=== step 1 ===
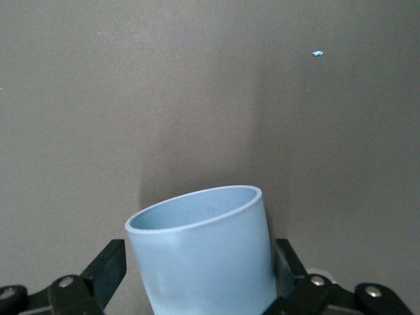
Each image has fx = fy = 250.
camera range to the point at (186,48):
19 cm
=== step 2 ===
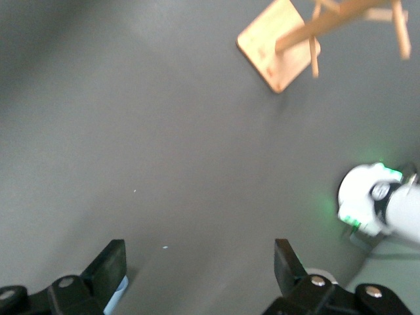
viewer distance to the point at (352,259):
77 cm
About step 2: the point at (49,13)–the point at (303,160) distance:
65 cm
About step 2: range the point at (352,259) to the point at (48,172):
86 cm
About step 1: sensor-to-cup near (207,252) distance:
12 cm
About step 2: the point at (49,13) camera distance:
48 cm
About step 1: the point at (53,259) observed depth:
18 cm
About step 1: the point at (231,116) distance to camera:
19 cm
